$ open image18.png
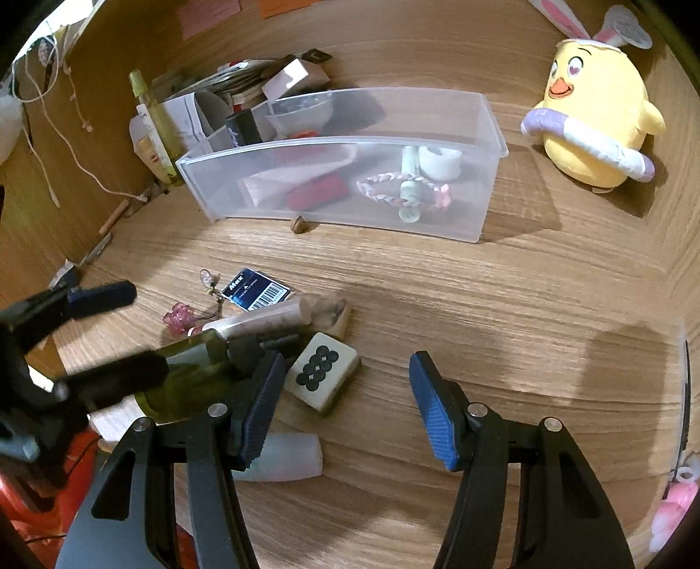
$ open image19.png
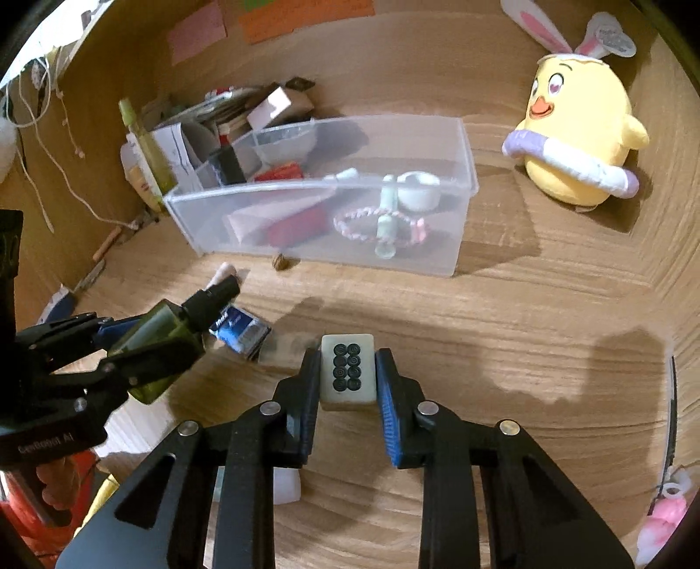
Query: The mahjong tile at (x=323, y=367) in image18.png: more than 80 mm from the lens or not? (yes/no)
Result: Yes
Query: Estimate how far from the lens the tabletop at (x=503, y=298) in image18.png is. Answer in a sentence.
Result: It's 144 mm away.
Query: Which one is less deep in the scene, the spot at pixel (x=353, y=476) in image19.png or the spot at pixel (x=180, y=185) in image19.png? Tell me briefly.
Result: Going with the spot at pixel (x=353, y=476) in image19.png.
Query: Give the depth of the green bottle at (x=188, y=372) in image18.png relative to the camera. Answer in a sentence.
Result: The green bottle at (x=188, y=372) in image18.png sits about 105 mm away.
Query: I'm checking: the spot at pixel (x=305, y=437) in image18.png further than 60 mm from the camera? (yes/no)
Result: Yes
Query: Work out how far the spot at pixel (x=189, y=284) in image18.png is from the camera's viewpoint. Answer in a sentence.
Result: The spot at pixel (x=189, y=284) in image18.png sits about 202 mm away.
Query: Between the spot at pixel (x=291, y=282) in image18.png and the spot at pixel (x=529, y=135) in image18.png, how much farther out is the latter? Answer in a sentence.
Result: It's 33 mm deeper.
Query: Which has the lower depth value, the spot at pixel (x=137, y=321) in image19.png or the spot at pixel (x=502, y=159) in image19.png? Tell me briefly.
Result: Closer: the spot at pixel (x=137, y=321) in image19.png
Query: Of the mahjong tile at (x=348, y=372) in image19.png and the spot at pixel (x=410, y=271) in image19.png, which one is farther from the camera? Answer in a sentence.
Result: The more distant is the spot at pixel (x=410, y=271) in image19.png.
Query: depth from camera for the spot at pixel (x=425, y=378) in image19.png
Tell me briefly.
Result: Maybe 141 mm.
